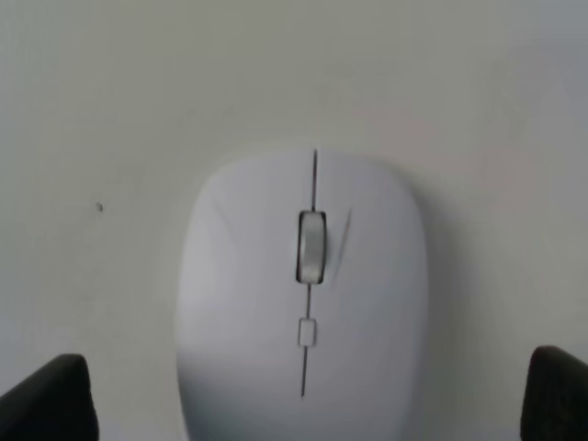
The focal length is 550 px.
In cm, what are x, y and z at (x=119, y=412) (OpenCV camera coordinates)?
(-5.1, 5.5, 16.4)

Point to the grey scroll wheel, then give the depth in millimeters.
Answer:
[311, 246], 133 millimeters

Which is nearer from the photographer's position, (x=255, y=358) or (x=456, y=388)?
(x=255, y=358)

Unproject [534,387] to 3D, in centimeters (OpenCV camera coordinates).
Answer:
(5.0, 3.3, 11.4)

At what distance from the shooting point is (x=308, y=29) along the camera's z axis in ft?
0.468

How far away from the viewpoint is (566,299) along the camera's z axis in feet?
0.548

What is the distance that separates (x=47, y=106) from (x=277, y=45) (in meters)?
0.061

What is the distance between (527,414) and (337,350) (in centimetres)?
4.3

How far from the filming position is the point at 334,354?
0.438ft

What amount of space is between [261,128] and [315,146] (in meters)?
0.015

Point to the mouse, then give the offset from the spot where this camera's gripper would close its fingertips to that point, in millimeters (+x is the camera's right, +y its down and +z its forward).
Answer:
[303, 303], offset (-2, -11, 13)

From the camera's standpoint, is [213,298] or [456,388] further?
[456,388]

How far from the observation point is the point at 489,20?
146 mm

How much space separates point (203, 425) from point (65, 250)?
0.060 meters

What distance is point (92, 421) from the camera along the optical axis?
0.114 m

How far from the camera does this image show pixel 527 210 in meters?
0.159

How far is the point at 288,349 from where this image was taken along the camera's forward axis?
5.24 inches

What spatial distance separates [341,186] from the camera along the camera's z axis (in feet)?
0.447
